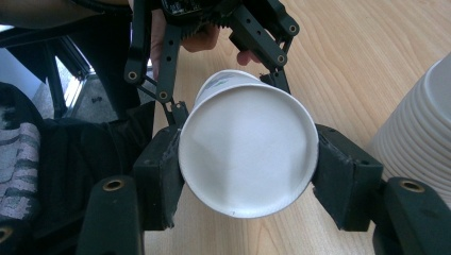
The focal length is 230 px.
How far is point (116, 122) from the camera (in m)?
0.418
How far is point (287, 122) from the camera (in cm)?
8.5
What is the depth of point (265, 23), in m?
0.173
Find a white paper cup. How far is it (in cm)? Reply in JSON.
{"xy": [248, 146], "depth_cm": 8.6}
